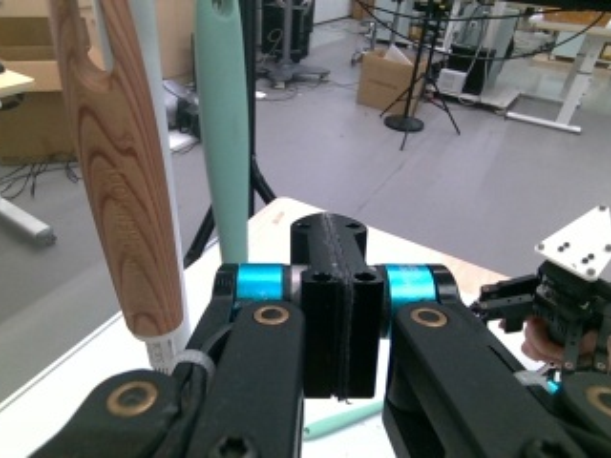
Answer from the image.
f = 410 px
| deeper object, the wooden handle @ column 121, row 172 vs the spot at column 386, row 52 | spot at column 386, row 52 |
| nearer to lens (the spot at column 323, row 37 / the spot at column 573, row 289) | spot at column 573, row 289 |
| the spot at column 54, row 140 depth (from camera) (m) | 2.0 |
